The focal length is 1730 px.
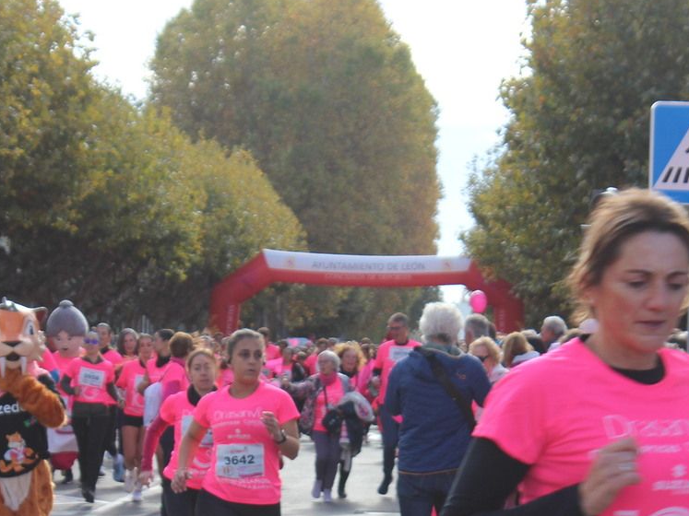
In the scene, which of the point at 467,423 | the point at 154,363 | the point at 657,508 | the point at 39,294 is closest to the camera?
the point at 657,508

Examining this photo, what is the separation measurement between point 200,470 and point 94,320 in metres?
55.4

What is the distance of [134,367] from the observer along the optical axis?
68.3 feet

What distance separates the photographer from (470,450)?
3.55m

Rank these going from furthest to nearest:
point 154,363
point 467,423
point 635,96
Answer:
point 635,96, point 154,363, point 467,423

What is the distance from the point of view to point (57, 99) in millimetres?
38683

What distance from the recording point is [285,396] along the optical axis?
918 cm

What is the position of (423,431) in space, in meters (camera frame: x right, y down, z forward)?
(0.45, 0.99, 9.76)

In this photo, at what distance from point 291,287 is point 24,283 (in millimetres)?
24085

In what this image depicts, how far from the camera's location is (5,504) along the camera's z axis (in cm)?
1060

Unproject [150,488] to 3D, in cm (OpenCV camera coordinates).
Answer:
(-240, 286, 2130)

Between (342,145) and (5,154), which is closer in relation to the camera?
(5,154)

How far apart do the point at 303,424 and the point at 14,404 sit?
11.6 meters

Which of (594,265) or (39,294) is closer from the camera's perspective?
(594,265)

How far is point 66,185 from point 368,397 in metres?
16.8

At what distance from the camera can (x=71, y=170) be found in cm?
3864

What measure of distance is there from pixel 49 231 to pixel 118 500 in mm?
30524

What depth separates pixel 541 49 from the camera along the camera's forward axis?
31.4 metres

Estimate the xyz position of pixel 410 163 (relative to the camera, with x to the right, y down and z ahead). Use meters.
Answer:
(2.93, -4.17, 76.41)

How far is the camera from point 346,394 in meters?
21.0

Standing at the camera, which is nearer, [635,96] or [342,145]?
[635,96]

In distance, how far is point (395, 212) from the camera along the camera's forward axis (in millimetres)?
76260

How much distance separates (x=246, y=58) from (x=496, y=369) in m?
63.6
